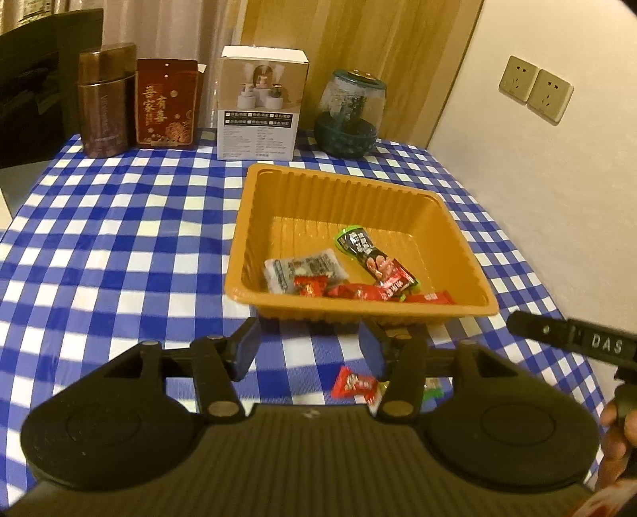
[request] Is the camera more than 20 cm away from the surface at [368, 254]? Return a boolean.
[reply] true
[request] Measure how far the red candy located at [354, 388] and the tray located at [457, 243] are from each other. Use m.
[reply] 0.22 m
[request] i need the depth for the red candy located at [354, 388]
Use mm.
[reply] 233 mm
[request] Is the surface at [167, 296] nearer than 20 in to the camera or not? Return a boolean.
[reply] true
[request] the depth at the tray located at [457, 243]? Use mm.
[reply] 337 mm
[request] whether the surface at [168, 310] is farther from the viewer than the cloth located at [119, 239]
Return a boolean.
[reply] false
